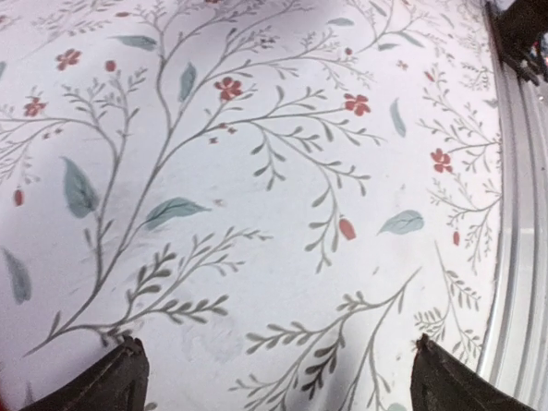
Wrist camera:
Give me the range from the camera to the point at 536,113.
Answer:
Approximately 9.7 inches.
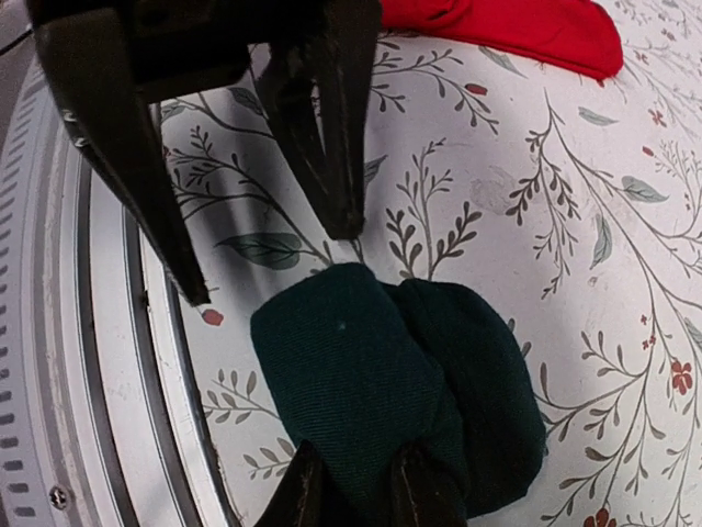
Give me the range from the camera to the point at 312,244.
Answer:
Approximately 5.4 inches.
